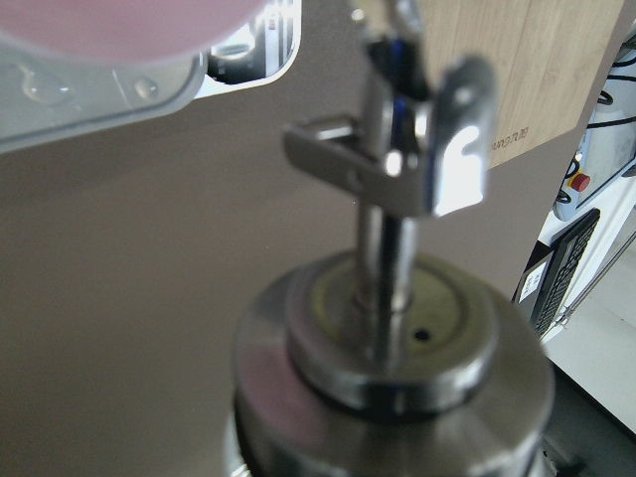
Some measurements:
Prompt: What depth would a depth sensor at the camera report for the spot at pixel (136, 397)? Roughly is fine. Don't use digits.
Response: three hundred twenty-one millimetres

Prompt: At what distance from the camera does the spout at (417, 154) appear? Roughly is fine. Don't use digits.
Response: eighty-five millimetres

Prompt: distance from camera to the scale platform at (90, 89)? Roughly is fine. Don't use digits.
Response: one hundred fifty-eight millimetres

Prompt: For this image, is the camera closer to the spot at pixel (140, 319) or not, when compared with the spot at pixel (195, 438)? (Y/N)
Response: Y

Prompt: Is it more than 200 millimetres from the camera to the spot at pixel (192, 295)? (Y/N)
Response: Y

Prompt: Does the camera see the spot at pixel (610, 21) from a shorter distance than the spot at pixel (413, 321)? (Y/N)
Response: N

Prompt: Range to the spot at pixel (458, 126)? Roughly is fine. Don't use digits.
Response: eighty-two millimetres

